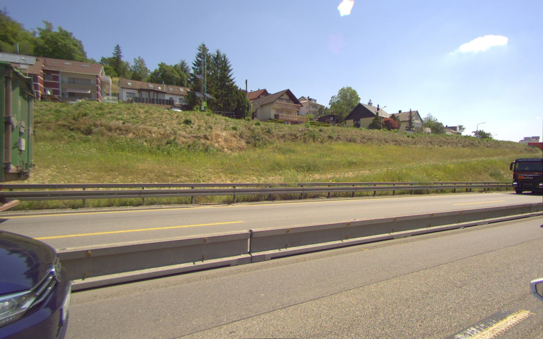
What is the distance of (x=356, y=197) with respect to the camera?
52.6 feet

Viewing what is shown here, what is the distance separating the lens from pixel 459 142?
68.7m

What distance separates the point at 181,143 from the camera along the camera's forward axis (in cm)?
3055

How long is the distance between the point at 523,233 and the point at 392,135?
5659cm

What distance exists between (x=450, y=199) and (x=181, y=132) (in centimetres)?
2798

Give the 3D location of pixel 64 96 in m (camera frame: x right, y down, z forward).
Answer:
(-6.19, -2.14, 8.23)

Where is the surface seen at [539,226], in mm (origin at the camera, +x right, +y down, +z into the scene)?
(7638, 1532, 7998)

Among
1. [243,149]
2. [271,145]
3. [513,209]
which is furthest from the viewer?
[271,145]

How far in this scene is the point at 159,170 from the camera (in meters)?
21.4

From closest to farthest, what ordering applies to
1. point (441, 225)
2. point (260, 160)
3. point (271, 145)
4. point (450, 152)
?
point (441, 225)
point (260, 160)
point (271, 145)
point (450, 152)

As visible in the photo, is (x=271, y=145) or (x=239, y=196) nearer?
(x=239, y=196)

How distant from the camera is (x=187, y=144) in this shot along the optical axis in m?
31.2

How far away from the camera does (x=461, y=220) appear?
8081 millimetres

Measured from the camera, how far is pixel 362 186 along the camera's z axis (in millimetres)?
17570

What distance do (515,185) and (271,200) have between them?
2495cm

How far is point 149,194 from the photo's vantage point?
1115 centimetres

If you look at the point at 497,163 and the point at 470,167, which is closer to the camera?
the point at 470,167

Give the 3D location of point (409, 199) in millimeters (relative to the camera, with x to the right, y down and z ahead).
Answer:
(7332, 1465, 15075)

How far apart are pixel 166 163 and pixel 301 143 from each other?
24.7 m

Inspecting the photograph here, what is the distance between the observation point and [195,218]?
8.22 meters

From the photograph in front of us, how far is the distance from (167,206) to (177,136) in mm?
23306

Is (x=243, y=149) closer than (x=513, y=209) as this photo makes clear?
No

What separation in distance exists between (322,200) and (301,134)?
35214mm
